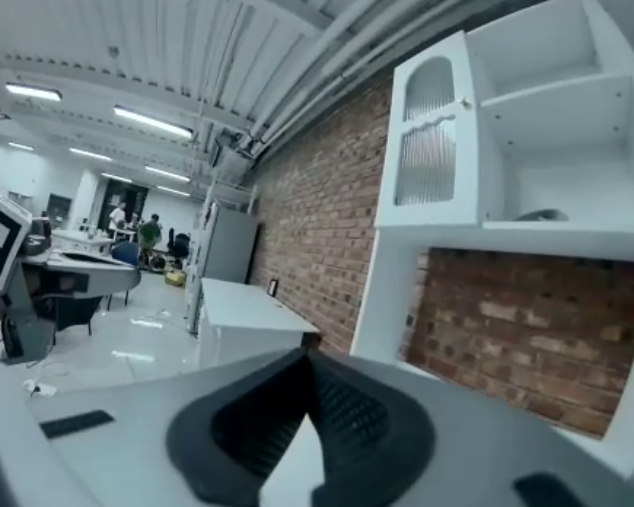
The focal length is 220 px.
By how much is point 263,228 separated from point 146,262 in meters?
3.78

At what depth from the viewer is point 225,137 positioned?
123.88 inches

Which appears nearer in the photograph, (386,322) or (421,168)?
(421,168)

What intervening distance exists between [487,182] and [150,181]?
6021 mm

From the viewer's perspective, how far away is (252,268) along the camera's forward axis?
2.60 m

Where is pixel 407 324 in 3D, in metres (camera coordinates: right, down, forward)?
(0.366, 0.288, 0.839)

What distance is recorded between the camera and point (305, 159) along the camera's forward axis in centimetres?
199.0

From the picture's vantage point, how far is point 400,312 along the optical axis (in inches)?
29.35

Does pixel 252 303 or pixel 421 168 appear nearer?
pixel 421 168

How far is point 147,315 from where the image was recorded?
2.31 metres

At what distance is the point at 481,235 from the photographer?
45.4 cm

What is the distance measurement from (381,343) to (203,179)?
16.686ft

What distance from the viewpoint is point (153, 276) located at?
4139 millimetres

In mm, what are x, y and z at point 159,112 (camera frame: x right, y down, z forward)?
(-2457, -2184, 2590)

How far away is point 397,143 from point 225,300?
1347mm

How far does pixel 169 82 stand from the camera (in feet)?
6.52

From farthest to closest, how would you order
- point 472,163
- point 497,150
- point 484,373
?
point 484,373, point 497,150, point 472,163

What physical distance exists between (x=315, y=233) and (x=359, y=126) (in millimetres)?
824

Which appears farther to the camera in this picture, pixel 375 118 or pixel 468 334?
pixel 375 118

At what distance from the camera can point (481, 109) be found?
424 mm

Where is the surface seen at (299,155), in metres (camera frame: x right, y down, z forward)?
(-0.178, -1.012, 2.123)

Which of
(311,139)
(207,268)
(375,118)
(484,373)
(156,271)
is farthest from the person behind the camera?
(156,271)

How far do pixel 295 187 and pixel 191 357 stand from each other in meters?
1.93
